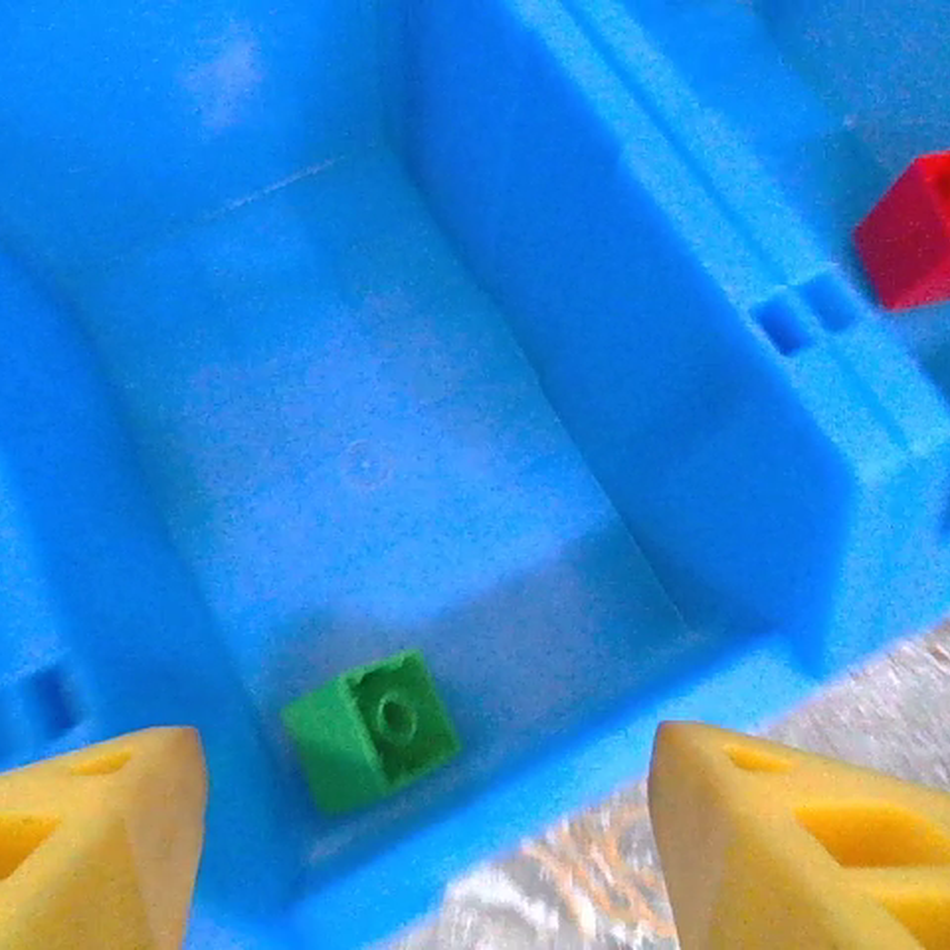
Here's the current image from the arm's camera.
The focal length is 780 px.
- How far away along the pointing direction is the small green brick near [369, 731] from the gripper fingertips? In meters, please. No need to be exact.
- 0.09 m
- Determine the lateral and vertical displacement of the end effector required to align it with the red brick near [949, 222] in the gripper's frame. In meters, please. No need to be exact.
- 0.15 m to the right, 0.04 m up
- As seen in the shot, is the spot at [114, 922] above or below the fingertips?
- below
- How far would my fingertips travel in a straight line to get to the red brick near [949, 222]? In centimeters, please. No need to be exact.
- 23 cm
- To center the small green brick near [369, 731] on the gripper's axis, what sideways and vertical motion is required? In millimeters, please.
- 14 mm to the left, 79 mm down
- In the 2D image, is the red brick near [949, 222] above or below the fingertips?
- above
